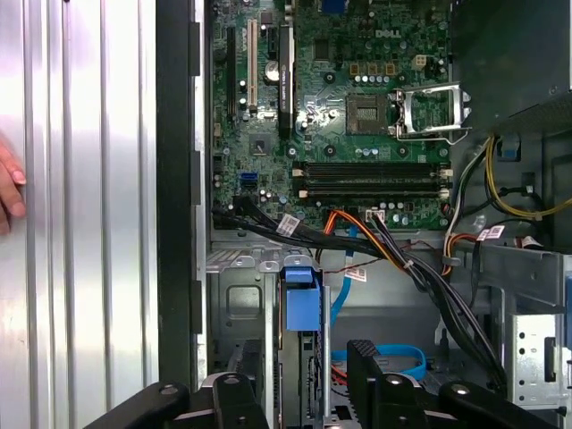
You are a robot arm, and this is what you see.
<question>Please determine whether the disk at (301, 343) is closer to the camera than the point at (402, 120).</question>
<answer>yes</answer>
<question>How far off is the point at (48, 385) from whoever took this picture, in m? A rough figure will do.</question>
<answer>approximately 0.38m</answer>
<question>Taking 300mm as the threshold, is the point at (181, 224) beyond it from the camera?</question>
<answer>no</answer>
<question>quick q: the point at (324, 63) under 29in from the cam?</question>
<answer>yes</answer>
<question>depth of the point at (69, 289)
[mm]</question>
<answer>approximately 376mm</answer>
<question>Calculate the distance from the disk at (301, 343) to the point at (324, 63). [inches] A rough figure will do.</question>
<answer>approximately 11in</answer>
